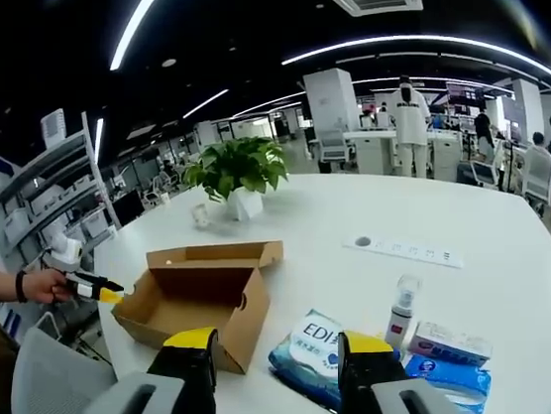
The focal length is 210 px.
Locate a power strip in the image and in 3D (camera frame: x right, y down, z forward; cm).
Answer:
[405,248], at (29.8, 8.6, 40.6)

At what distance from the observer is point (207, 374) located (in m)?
0.059

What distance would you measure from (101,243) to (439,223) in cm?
182.5

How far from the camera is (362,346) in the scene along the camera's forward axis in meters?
0.076

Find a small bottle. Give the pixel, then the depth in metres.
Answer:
(400, 312), 0.186 metres

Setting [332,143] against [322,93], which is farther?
[322,93]

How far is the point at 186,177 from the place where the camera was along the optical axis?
70.6cm

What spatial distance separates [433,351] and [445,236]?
14.28 inches

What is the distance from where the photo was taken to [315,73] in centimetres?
467.5

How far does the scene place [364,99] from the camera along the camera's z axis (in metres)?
5.414

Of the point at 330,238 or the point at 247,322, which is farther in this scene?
the point at 330,238

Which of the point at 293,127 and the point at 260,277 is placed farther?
the point at 293,127

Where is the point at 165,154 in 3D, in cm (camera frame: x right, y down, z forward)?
(-324.6, -165.2, 548.6)

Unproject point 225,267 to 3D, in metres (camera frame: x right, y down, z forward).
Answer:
(-0.089, 0.106, 0.352)

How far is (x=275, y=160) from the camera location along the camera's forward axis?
72.5 cm

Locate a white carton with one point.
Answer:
(451, 342)

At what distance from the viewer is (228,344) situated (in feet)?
0.689

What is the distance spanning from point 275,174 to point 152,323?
579 mm

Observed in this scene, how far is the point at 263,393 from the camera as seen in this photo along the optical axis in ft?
0.645

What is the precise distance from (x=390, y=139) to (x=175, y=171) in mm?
5291
